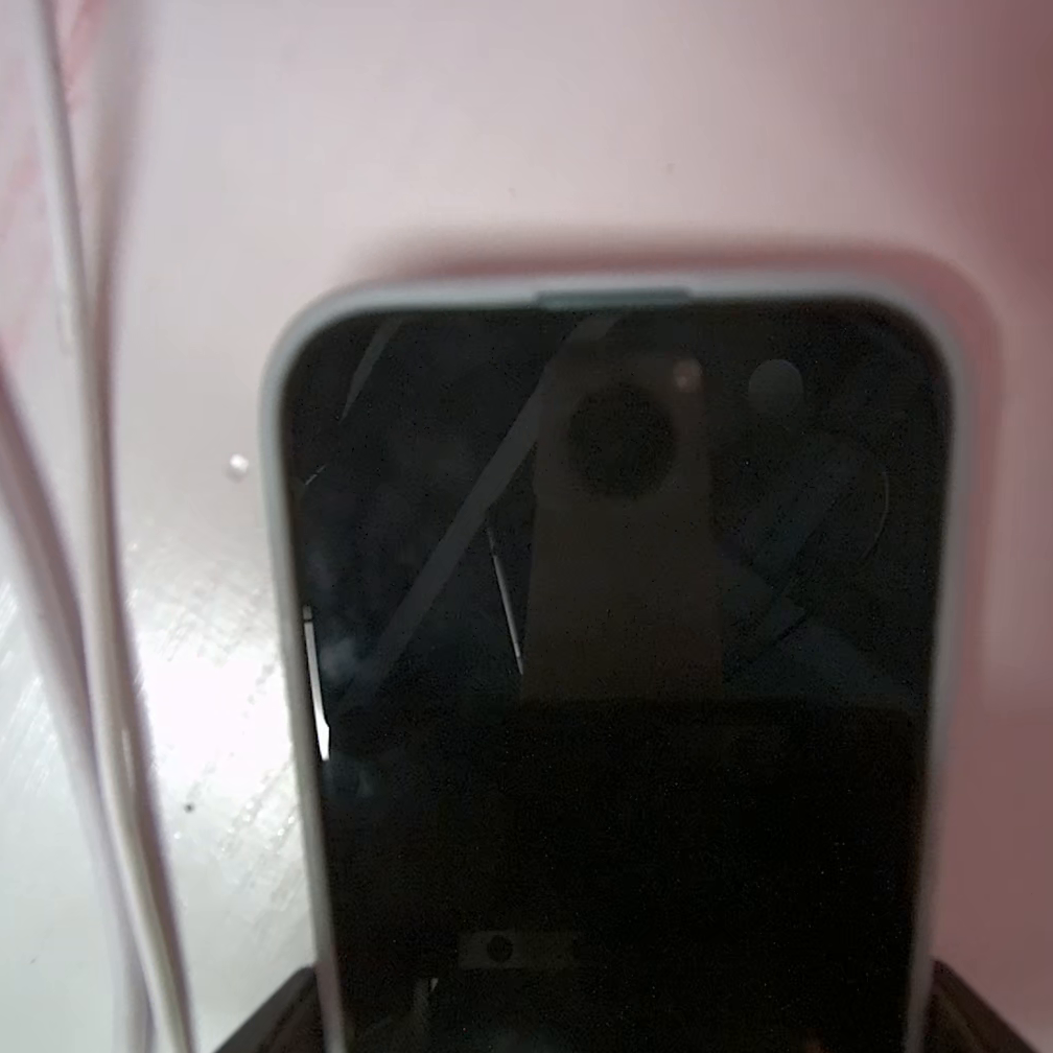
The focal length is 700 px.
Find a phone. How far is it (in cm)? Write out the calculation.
Pixel: (612, 494)
Endpoints: (296, 759), (932, 759)
Size in the image = 932 - 296 = 636 px
True size ≈ 7.6 cm
Distance from the camera = focal length × true size / size in the image = 700 × 7.6 / 636 = 8.4 cm
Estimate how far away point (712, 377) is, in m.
0.076
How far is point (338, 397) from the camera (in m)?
0.079
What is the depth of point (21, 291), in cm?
7.9
